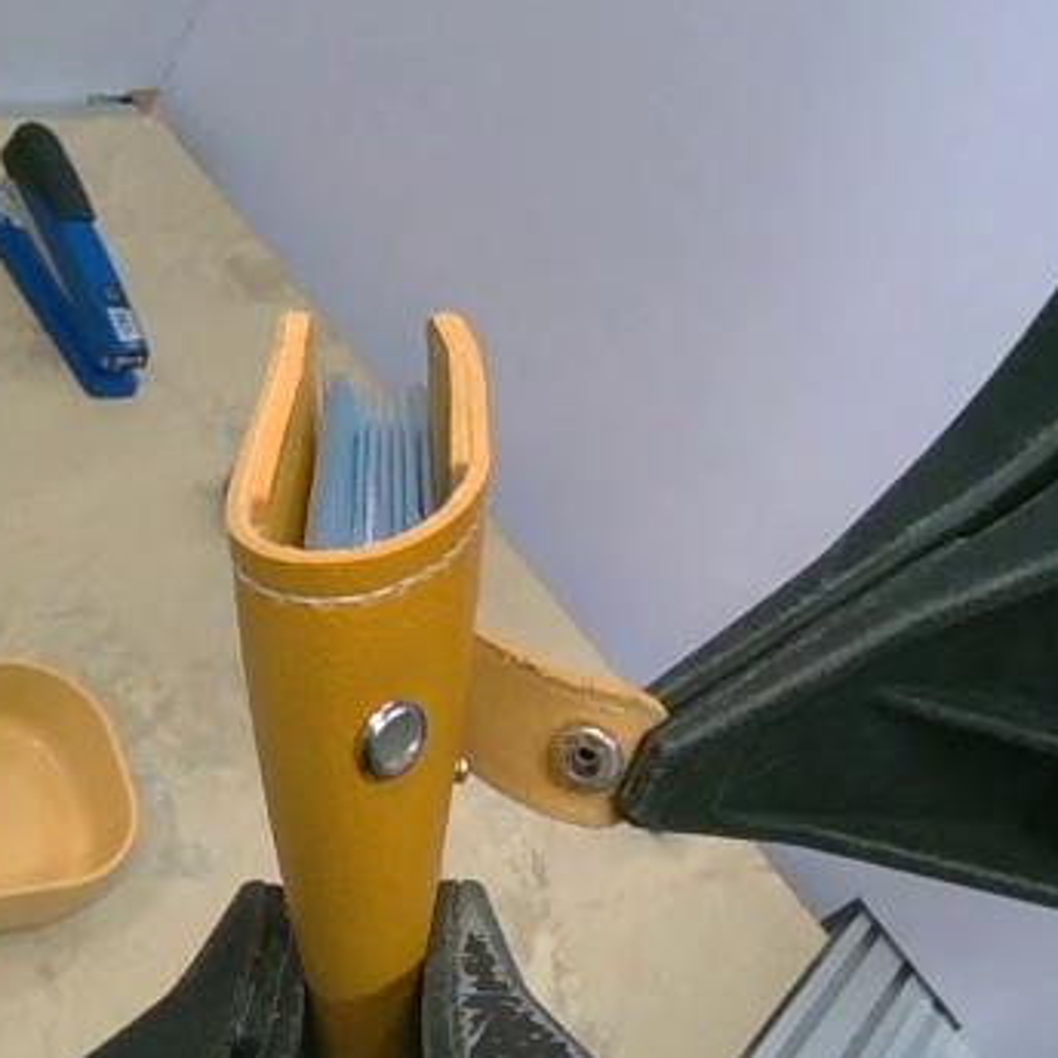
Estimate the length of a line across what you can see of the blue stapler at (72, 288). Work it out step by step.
Real size ≈ 14.7 cm
Endpoints: (4, 151), (126, 396)
Size in pixels = sqrt((126 - 4)^2 + (396 - 151)^2) = 274 px
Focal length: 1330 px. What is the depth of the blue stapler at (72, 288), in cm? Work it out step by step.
Distance = focal length * real size / size in pixels = 1330 * 14.7 / 274 = 71.4 cm
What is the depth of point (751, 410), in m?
0.76
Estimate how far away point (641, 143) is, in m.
0.75
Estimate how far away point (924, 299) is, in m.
0.69
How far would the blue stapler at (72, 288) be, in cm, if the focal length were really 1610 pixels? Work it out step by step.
Distance = focal length * real size / size in pixels = 1610 * 14.7 / 274 = 86.4 cm
